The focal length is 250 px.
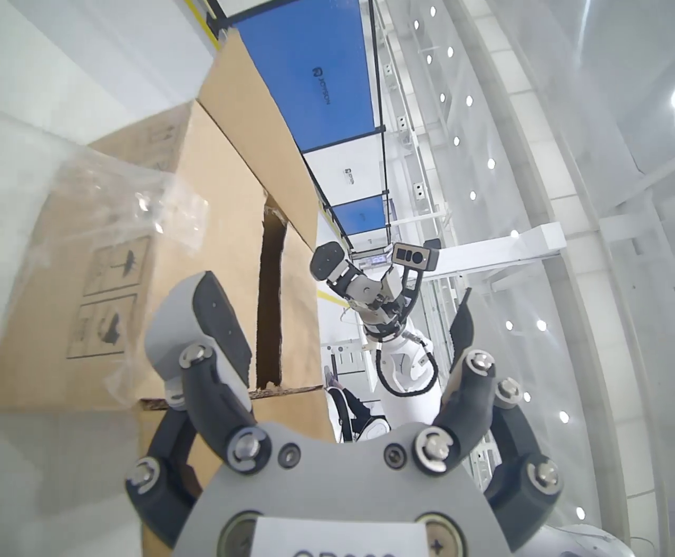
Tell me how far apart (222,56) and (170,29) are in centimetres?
179.6

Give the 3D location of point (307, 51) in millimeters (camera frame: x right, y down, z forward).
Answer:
(-303, -1810, 1923)

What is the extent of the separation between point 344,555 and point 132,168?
24.7 cm

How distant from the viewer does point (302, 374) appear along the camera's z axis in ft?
1.120

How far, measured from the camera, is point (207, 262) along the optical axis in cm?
19.1

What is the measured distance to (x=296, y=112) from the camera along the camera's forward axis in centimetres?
245.1

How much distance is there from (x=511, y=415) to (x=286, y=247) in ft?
1.082

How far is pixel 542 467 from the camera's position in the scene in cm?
6.2

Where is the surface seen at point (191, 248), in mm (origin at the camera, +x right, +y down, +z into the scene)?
(-110, -21, 177)

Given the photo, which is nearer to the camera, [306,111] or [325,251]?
[325,251]

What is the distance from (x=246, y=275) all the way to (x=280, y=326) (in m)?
0.095

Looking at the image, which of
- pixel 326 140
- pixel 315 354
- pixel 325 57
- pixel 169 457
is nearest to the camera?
pixel 169 457

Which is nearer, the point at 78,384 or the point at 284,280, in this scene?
the point at 78,384

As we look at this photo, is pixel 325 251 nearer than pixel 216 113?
No

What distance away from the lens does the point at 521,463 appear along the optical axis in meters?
0.063

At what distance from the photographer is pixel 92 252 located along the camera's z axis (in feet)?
0.532

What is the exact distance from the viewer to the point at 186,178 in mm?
182

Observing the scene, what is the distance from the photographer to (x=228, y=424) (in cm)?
6.6

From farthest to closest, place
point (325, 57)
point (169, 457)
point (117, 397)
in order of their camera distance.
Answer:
point (325, 57), point (117, 397), point (169, 457)

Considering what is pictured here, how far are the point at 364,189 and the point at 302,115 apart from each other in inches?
63.62

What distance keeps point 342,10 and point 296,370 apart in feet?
8.017

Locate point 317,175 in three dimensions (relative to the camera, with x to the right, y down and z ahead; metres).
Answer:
(-0.367, -1.414, 3.449)

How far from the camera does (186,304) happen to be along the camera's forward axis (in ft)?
0.273
